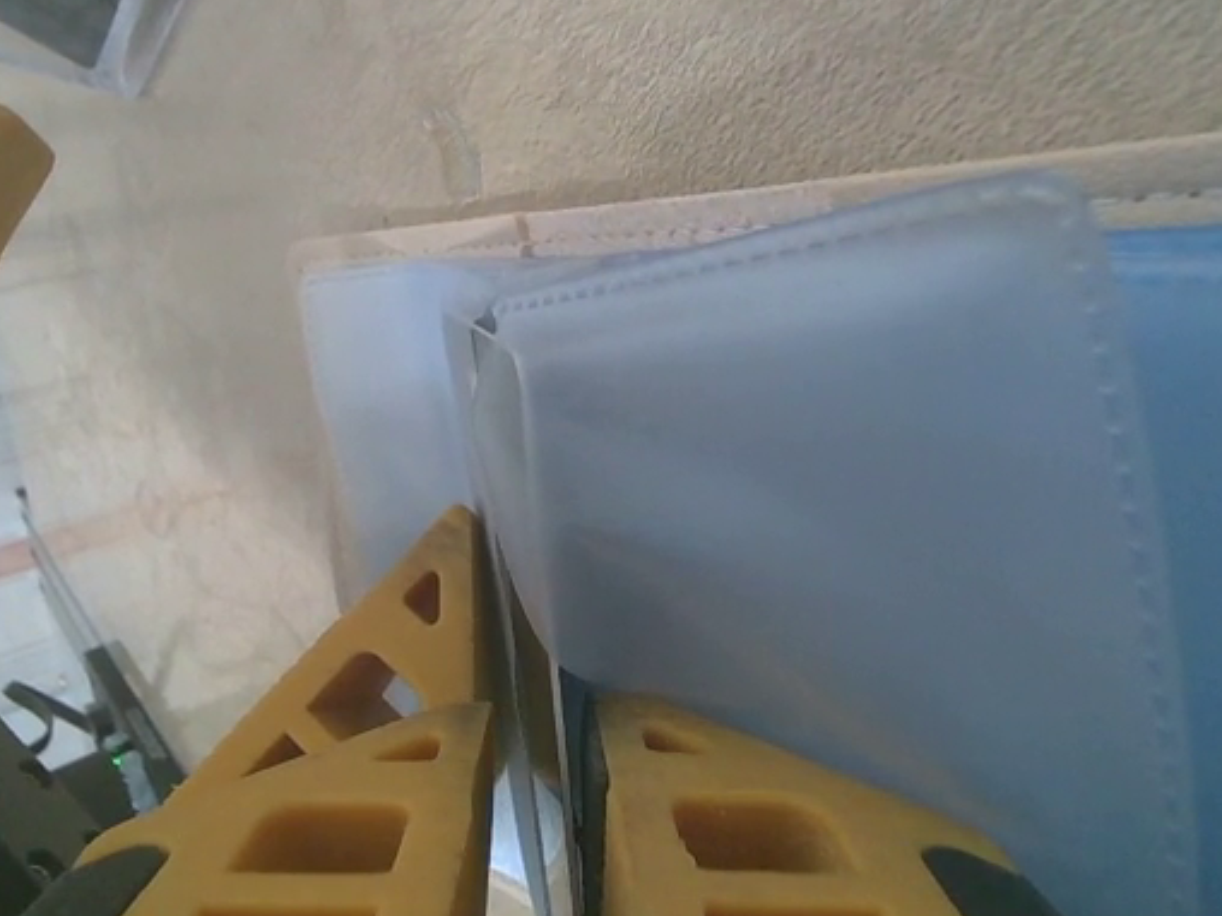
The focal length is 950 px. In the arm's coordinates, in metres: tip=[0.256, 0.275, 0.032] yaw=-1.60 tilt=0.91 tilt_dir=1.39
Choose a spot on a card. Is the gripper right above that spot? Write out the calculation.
Card: at (496, 450)
Where the gripper would land: (558, 732)
Gap right in the image ~ -0.018 m
Gap up in the image ~ 0.023 m
Image right, in the arm's axes = (cos(yaw), sin(yaw)) = (cos(-1.60), sin(-1.60)) = (-0.029, -1.000)
Image up, in the arm's axes = (-sin(yaw), cos(yaw)) = (1.000, -0.029)
Move = gap right * image right + gap up * image up = -0.018 * (-0.029, -1.000) + 0.023 * (1.000, -0.029) = (0.024, 0.017) m
New position = tip + move = (0.256, 0.275) + (0.024, 0.017) = (0.280, 0.292) m
Length of the move = sqrt(0.024**2 + 0.017**2) = 0.029 m
Lined up (within 0.02 m)? 0.029 >= 0.02, so no
